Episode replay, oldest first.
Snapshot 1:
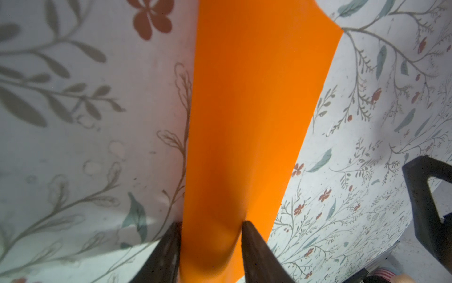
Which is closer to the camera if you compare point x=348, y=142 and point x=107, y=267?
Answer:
Point x=107, y=267.
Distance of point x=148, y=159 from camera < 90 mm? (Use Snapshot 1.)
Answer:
Yes.
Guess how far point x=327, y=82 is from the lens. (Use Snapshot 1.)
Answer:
101 mm.
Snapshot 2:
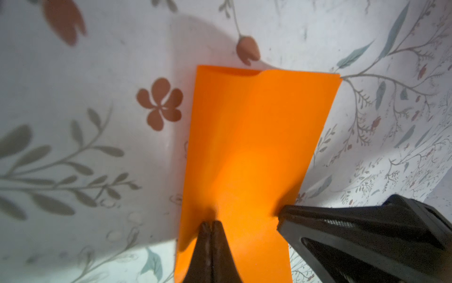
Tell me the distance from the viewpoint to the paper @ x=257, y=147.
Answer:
84 mm.
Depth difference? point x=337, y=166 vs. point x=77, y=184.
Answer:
79 mm.
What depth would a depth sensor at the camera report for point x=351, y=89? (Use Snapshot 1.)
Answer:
114 mm.
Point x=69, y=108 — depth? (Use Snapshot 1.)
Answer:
55 mm.
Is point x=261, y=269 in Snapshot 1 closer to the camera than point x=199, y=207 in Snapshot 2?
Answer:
Yes.
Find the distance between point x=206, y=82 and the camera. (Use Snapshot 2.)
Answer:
60 mm.
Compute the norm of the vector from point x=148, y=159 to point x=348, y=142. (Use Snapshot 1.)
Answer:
164 mm.
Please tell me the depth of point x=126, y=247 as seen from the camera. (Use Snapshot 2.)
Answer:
78 mm.
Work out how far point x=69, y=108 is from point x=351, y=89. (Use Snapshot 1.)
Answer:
163 mm.
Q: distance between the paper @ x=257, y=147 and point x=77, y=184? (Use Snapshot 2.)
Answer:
78 mm.
